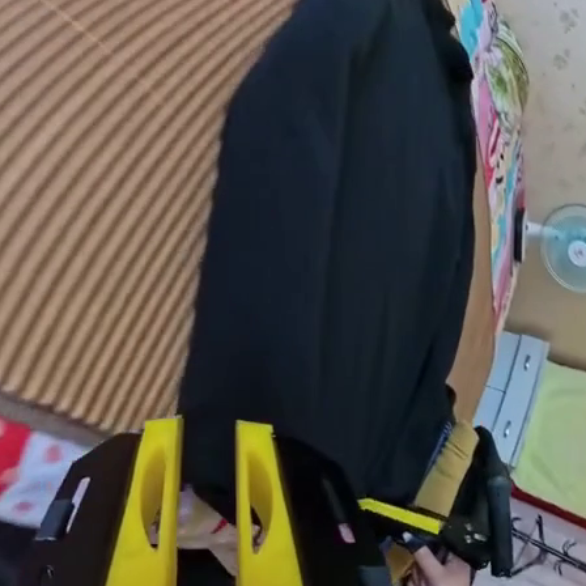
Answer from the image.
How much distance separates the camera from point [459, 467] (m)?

Point [459, 467] sits about 0.568 meters away.

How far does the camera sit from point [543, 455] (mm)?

Roughly 2147 millimeters.

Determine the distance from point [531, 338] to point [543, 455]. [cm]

That's roughly 82.4 centimeters.

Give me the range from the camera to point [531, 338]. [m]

Close to 2.488 meters.

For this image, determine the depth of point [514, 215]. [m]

Maybe 1.539 meters.

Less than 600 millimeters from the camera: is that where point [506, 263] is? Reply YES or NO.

NO.

